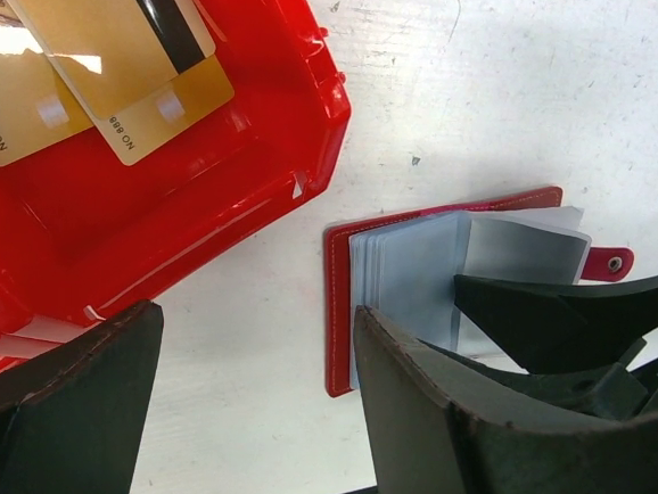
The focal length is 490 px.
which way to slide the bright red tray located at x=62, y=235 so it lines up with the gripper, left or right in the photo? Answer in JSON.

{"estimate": "right"}

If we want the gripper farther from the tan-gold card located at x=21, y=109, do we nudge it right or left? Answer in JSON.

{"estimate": "right"}

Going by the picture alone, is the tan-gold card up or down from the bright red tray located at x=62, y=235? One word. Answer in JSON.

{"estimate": "up"}

